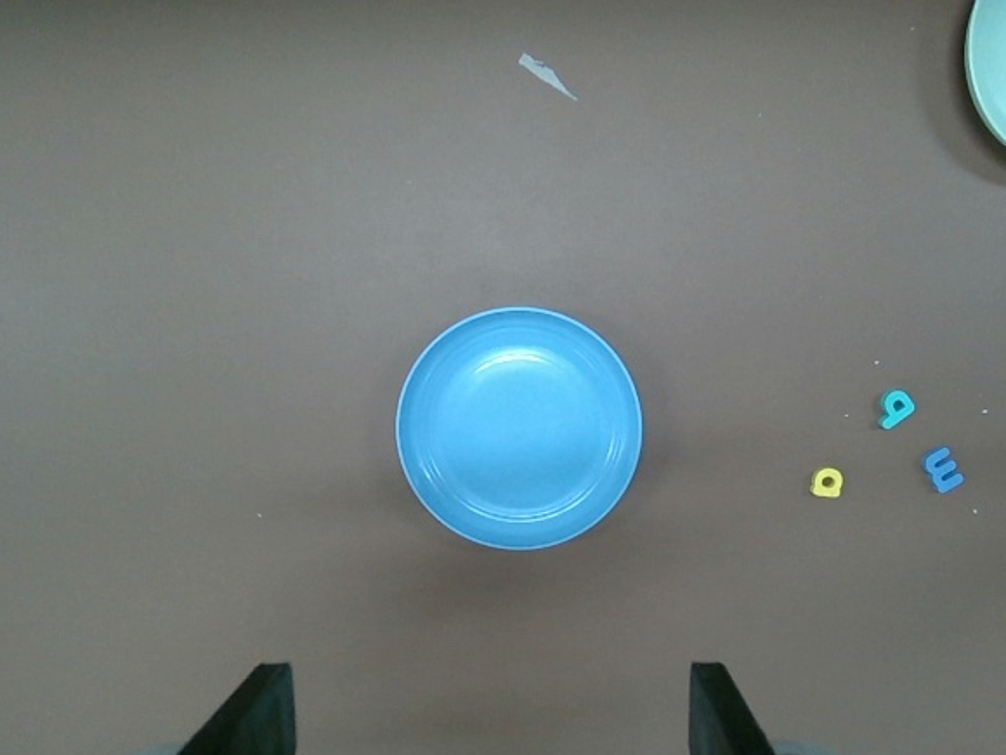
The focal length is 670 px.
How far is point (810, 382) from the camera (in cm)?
56.7
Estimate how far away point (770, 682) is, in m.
0.604
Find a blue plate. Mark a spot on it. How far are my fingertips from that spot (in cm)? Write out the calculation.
Where the fingertips would meet: at (493, 678), depth ≈ 16.4 cm
Blue plate: at (519, 427), depth ≈ 55.9 cm
Forward = object depth - fingertip depth = 55.9 - 16.4 = 39.5 cm
Right of the fingertips ≈ -0.3 cm
Down from the fingertips ≈ -5.9 cm
Straight-line distance = √(forward² + right² + down²) = √(39.5² + (-0.3)² + (-5.9)²) = 39.9 cm
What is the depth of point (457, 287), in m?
0.547
